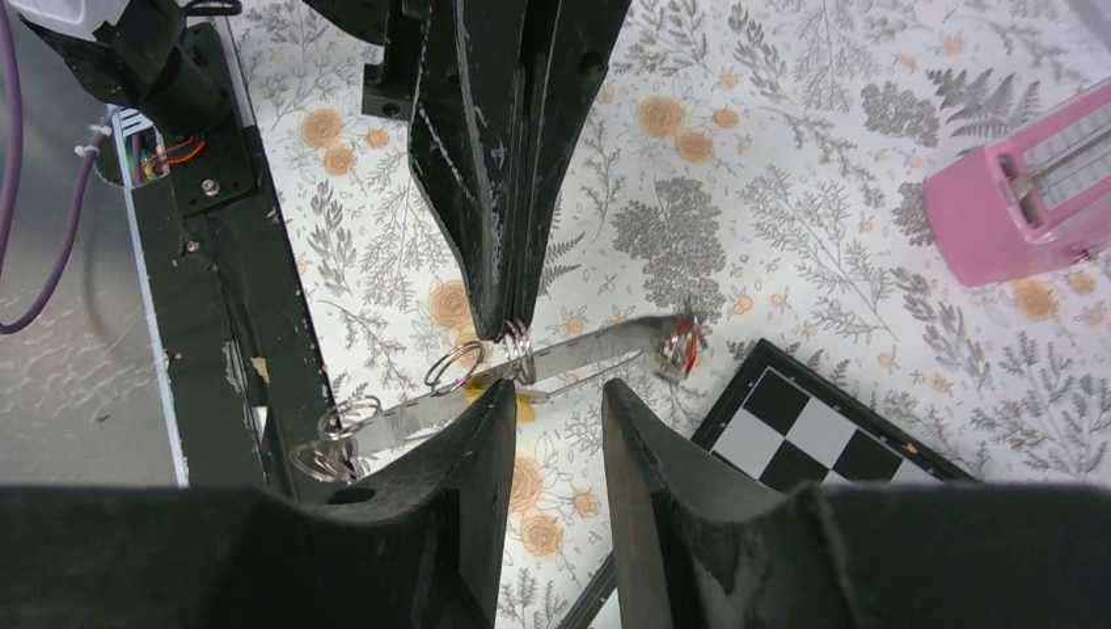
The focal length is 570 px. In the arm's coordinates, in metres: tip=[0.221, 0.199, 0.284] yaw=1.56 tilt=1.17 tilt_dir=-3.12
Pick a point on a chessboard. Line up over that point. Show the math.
Chessboard: pixel (789, 431)
Going straight down, the gripper lands at: (591, 456)
Offset right in the picture ~ 0.137 m
Offset up in the picture ~ 0.013 m
Picture right, in the arm's axes = (cos(yaw), sin(yaw)) = (cos(1.56), sin(1.56)) = (0.011, 1.000)
Picture up, in the arm's axes = (-sin(yaw), cos(yaw)) = (-1.000, 0.011)
Move = offset right * picture right + offset up * picture up = 0.137 * (0.011, 1.000) + 0.013 * (-1.000, 0.011) = (-0.011, 0.137) m
New position = tip + move = (0.221, 0.199) + (-0.011, 0.137) = (0.210, 0.336) m
Length of the move = sqrt((-0.011)**2 + 0.137**2) = 0.137 m
Lined up to begin with (within 0.02 m)? 0.137 >= 0.02, so no
